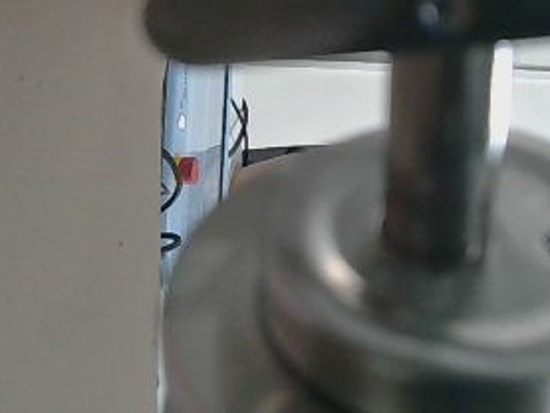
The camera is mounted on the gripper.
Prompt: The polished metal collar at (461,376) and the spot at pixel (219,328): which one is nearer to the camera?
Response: The polished metal collar at (461,376)

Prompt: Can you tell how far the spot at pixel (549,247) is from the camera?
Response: ~13.6 centimeters

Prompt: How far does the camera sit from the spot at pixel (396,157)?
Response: ~13.0 centimeters

